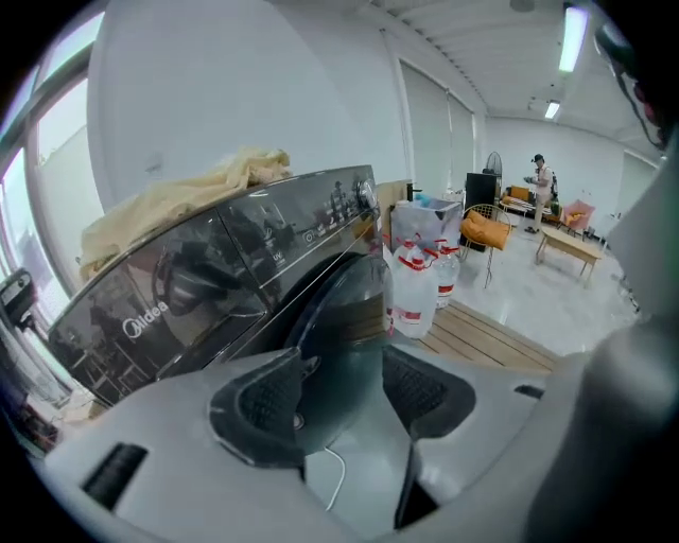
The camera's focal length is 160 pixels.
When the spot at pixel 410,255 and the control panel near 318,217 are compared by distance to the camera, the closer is the control panel near 318,217.
